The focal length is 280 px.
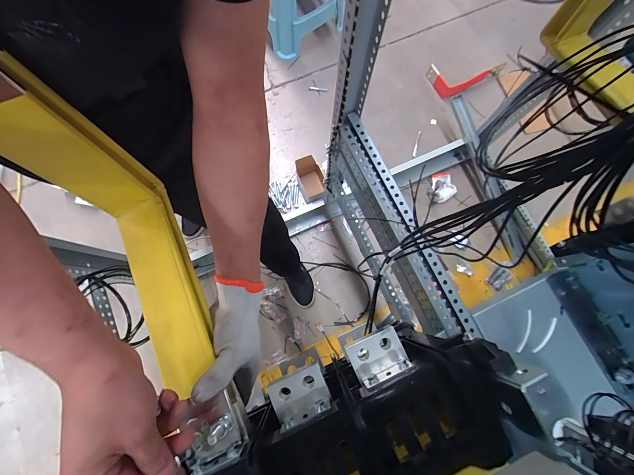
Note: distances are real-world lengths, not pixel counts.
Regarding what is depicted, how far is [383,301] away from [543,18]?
4.796 ft

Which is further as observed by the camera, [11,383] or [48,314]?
[11,383]

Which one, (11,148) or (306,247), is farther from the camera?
(306,247)

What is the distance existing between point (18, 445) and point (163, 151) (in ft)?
4.46

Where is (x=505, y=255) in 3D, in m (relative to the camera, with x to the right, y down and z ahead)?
(0.755, 0.070, 1.142)

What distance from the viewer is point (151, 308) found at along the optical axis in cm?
33.1

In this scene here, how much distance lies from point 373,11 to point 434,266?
0.45 meters

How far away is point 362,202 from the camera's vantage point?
68.8 cm

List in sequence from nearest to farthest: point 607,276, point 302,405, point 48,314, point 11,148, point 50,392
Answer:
point 48,314 < point 11,148 < point 302,405 < point 607,276 < point 50,392

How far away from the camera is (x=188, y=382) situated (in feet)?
0.99

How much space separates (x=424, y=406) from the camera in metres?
0.27

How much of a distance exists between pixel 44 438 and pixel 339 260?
4.021 ft

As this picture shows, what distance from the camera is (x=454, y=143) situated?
47.08 inches

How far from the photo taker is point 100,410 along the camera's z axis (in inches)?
7.73

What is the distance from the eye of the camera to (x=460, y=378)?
26.7cm

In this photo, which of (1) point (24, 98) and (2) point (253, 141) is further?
(2) point (253, 141)

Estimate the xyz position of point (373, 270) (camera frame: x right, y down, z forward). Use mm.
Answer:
(173, 101, 865)

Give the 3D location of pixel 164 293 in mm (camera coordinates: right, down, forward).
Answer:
(-178, 65, 333)

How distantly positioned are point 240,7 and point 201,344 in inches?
12.42

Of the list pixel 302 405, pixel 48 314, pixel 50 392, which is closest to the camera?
pixel 48 314

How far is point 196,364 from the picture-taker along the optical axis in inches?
12.17

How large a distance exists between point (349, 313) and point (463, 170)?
79.5 cm

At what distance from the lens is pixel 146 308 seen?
1.087ft
